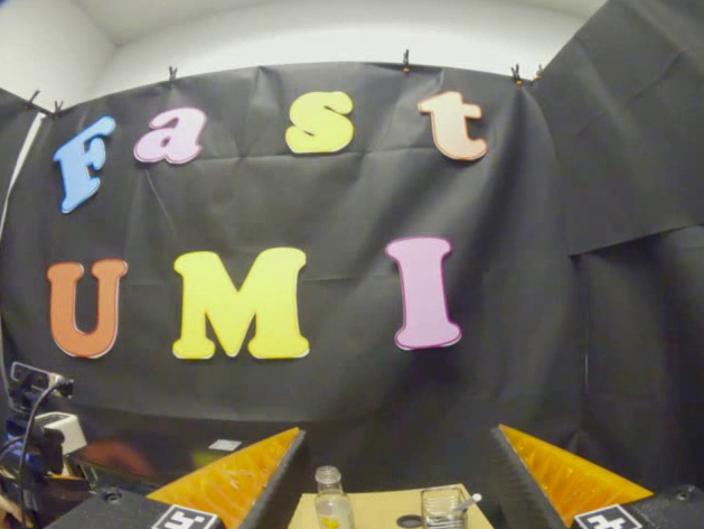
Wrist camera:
distance from camera to the spot at x=313, y=197? Roughly is fine. Use a full sentence.
=> By my estimate, the spot at x=313, y=197 is 93 centimetres from the camera.
Along the viewing direction, how far away is the spot at x=613, y=391? Roughly is fine. Use a full sentence.
=> In this image, the depth of the spot at x=613, y=391 is roughly 61 centimetres.
Let me know the depth of the spot at x=130, y=408. Roughly is fine. Use a full sentence.
=> Relative to the camera, the spot at x=130, y=408 sits at a depth of 76 centimetres.
Which is farther from the spot the photo was taken from, the spot at x=415, y=240 or the spot at x=346, y=95? Use a full sentence.
=> Given the spot at x=415, y=240 and the spot at x=346, y=95, the farther one from the lens is the spot at x=346, y=95.
i need the depth for the spot at x=379, y=446
Roughly is fine. Use a full sentence.
=> Seen from the camera, the spot at x=379, y=446 lies at a depth of 77 centimetres.
